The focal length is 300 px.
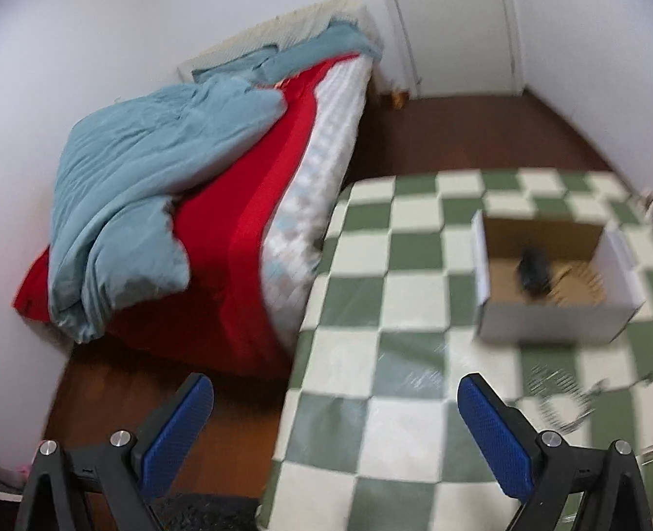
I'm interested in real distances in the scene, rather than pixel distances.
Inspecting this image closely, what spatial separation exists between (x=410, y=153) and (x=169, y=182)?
125.0 cm

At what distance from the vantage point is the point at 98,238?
0.431 meters

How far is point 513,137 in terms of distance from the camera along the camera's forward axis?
1.316 m

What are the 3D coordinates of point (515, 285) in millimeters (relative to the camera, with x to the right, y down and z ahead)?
(224, 20, 303)

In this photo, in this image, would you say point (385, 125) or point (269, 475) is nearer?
point (269, 475)

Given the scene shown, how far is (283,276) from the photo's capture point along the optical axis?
44.5cm

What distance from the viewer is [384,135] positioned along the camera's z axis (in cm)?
167.3

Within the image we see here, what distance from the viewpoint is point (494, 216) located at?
0.972 feet

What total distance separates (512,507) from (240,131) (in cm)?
85.2

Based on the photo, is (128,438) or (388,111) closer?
(128,438)

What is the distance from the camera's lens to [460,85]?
6.123 ft

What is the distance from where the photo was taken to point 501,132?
138.4cm

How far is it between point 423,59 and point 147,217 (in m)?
2.227

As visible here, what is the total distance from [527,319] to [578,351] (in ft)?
0.295

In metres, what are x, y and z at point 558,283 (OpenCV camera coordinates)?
(0.279, 0.016, 0.281)

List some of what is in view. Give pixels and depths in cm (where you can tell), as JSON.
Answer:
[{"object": "white door", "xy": [458, 26]}, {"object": "open cardboard box", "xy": [555, 320], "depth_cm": 21.6}]

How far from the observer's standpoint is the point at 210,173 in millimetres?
628

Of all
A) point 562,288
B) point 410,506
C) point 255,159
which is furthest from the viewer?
point 255,159
